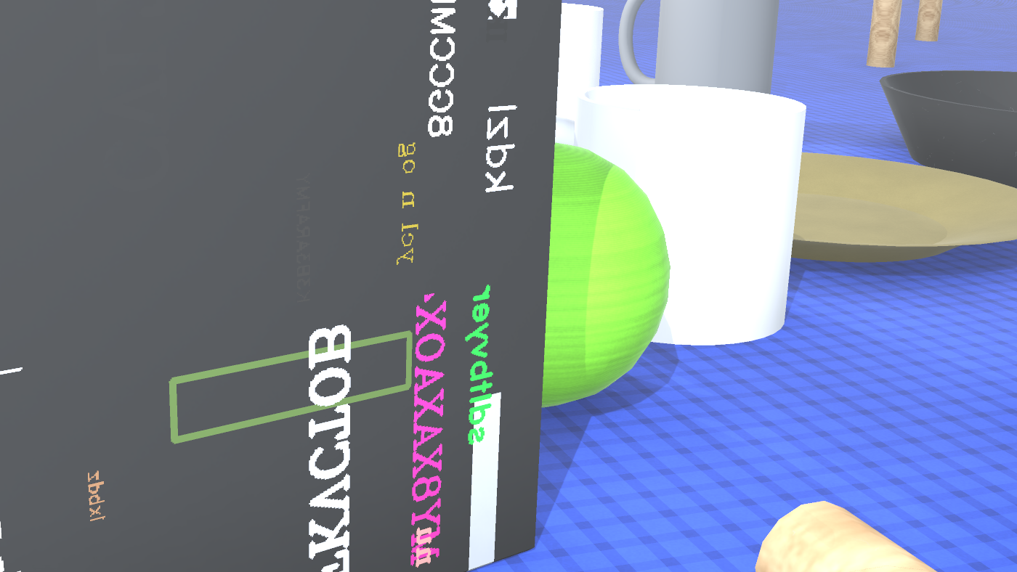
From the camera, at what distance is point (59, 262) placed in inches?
8.23

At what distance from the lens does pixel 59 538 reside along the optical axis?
22.0 centimetres

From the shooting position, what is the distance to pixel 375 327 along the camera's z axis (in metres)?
0.25

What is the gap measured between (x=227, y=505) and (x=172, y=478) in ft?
0.04

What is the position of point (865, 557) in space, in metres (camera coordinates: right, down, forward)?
(0.066, 0.050, 0.244)

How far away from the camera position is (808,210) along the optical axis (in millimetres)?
637

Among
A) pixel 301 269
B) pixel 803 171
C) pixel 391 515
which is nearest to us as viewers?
pixel 301 269

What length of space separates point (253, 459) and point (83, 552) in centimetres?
3.4

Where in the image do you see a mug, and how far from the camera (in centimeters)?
(707, 196), 42.7 centimeters

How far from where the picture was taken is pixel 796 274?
53.5 centimetres

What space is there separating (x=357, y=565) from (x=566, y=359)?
10.3 centimetres

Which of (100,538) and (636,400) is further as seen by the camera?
(636,400)

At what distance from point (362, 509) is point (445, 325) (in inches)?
1.58

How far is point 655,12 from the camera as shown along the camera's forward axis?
1.98 meters

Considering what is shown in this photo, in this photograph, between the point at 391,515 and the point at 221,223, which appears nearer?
the point at 221,223

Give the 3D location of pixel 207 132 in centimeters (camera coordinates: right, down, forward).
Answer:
(-5.0, -2.6, 22.0)

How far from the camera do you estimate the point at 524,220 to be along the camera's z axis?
0.27 meters

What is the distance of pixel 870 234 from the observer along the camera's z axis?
23.32 inches
